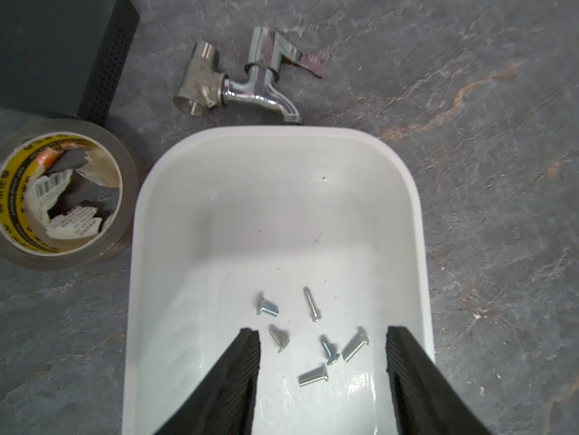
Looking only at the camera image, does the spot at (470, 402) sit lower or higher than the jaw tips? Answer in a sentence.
The spot at (470, 402) is lower in the camera image.

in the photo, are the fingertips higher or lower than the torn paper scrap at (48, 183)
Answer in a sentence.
The fingertips are lower in the photo.

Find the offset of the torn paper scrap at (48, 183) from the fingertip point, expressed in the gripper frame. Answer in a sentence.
The move that takes the tool tip to the torn paper scrap at (48, 183), in its own frame, is 19.7 cm left, 1.5 cm up and 10.7 cm forward.

